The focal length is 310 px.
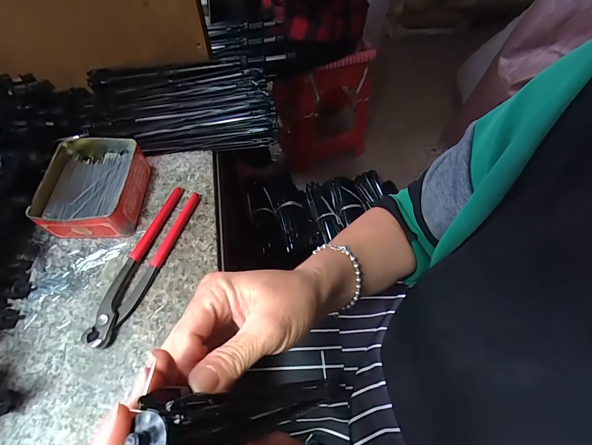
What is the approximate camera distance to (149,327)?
0.322 metres

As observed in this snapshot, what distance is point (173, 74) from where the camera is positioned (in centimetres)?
48.3

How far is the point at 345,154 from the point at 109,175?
1.243 m

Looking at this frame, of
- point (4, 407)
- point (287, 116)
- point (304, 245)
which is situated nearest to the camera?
point (4, 407)

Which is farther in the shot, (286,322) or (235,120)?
(235,120)

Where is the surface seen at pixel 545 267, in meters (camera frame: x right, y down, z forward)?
(0.163, 0.030, 0.203)

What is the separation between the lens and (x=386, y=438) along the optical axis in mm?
379

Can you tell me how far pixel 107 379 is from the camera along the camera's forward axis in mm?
297

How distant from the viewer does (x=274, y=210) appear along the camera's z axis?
3.551ft

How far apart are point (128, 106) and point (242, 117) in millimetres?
194

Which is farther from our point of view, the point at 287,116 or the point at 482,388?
the point at 287,116

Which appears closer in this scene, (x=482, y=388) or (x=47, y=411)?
(x=482, y=388)

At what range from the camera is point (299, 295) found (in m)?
0.199

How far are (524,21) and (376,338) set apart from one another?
1.271m

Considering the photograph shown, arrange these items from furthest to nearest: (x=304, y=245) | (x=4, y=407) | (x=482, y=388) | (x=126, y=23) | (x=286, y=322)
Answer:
(x=304, y=245)
(x=126, y=23)
(x=4, y=407)
(x=482, y=388)
(x=286, y=322)

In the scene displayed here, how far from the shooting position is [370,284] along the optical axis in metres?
0.317

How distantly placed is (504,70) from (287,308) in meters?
1.331

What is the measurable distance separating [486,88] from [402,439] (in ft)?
4.905

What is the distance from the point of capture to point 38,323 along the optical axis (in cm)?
32.4

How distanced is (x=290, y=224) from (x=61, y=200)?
2.344 ft

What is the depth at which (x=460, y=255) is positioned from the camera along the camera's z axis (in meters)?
0.267

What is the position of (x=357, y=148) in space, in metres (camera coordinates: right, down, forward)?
(0.311, -0.369, 1.551)

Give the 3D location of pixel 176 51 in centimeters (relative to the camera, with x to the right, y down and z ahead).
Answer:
(-19.1, -27.2, 49.2)
